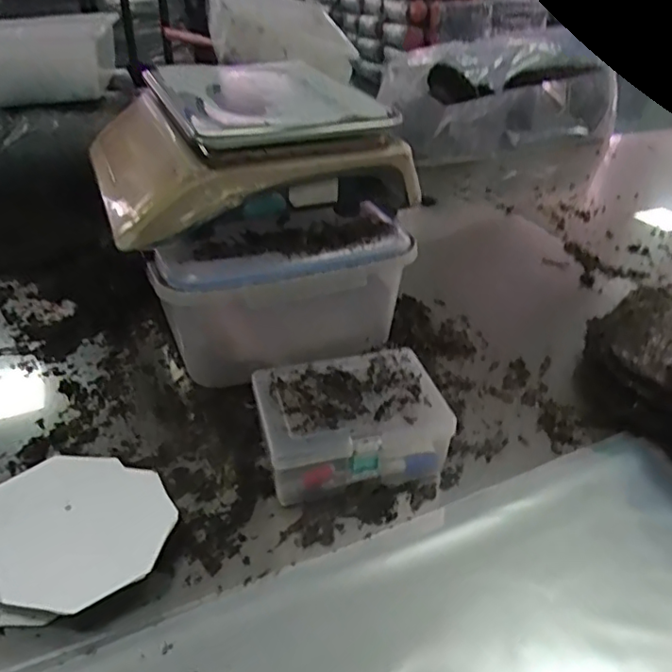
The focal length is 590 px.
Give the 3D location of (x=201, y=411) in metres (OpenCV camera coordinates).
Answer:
(-0.152, 0.085, 0.672)

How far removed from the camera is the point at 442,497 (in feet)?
1.899

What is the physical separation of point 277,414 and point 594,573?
30.5 centimetres

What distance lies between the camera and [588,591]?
19.21 inches

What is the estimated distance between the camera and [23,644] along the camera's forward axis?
0.453 m

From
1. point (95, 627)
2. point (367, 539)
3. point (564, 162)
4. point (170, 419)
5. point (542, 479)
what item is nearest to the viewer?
point (95, 627)

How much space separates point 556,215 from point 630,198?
221mm

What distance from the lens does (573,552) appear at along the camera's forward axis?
513 mm

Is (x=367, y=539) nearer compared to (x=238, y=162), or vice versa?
(x=367, y=539)

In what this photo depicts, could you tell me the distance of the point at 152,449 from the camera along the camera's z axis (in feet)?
2.033

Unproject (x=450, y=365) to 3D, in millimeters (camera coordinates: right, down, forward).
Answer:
(145, 38, 750)

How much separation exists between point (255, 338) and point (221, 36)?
2.625ft

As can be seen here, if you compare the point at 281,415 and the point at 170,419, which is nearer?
the point at 281,415

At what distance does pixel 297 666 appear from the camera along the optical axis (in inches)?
17.26

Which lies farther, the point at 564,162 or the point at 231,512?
the point at 564,162

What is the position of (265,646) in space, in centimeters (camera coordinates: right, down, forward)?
(-5.4, 23.7, 45.3)

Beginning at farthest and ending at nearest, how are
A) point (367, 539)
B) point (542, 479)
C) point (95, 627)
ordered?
point (542, 479) → point (367, 539) → point (95, 627)

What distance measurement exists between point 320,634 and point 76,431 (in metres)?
0.348

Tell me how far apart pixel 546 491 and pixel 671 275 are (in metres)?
0.568

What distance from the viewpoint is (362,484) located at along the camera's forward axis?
1.880ft

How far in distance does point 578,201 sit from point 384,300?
2.263 ft

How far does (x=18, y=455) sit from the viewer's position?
602 millimetres

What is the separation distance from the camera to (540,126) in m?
1.456
